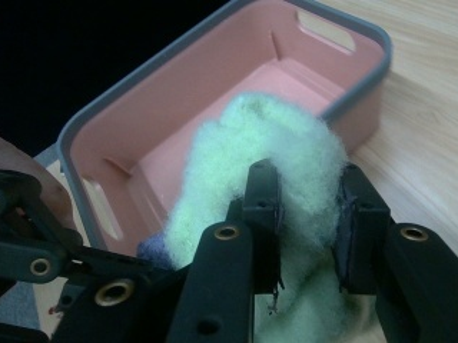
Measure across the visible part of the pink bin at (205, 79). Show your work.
Physical size ≈ 28.1 cm
Edges: (67, 181), (384, 31)
Apparent size = √((384 - 67)² + (181 - 31)²) = 351 px
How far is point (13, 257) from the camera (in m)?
0.086
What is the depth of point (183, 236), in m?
0.092
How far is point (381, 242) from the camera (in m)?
0.074
